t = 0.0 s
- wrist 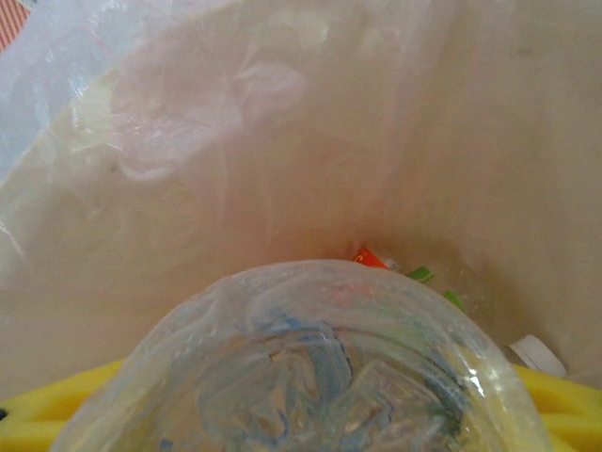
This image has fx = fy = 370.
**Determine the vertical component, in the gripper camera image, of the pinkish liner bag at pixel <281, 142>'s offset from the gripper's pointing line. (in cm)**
A correction of 3.1 centimetres up.

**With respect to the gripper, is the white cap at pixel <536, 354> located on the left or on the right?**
Easy: right.

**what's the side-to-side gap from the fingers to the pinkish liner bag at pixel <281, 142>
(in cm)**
0.9 centimetres left, more or less.

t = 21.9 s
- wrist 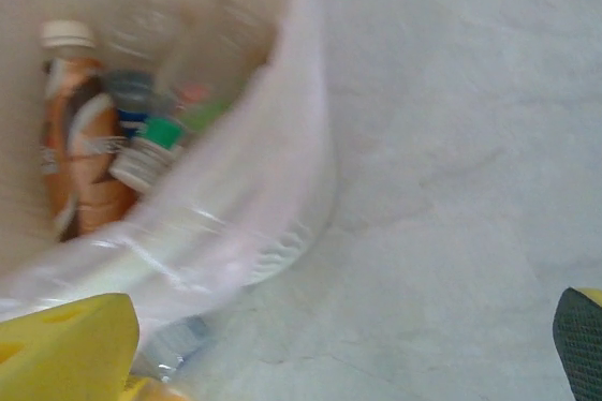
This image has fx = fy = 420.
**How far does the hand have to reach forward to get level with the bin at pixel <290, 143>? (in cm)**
Looks like 6.8 centimetres.

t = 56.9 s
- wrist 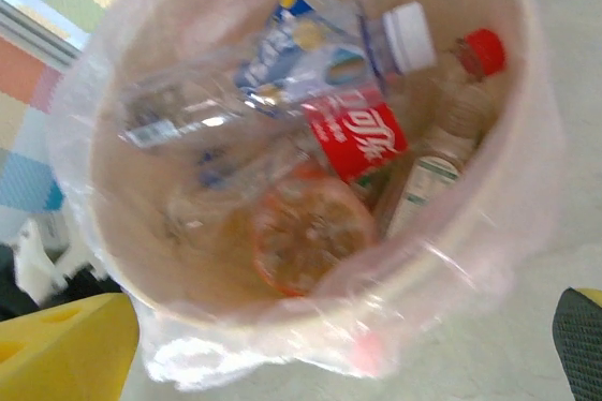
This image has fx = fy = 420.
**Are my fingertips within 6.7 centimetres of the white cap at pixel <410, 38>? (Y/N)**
N

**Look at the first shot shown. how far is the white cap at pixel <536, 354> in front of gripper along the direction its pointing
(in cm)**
The white cap at pixel <536, 354>: 9.8 centimetres.

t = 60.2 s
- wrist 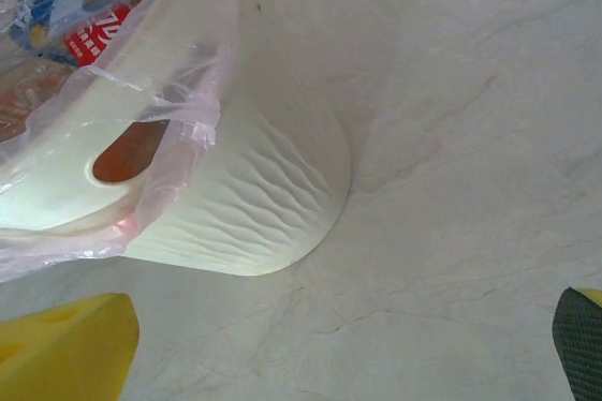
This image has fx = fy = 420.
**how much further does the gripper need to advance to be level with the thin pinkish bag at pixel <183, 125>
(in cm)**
12.2 centimetres ahead.

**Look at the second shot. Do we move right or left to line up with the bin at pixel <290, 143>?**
Should be left.

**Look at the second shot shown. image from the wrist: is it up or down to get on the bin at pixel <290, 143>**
Up, as the camera sees it.

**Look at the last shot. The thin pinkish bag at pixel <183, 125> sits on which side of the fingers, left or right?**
Left, as far as I can tell.

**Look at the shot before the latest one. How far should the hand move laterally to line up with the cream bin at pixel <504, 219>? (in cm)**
Roughly 6.2 centimetres right.

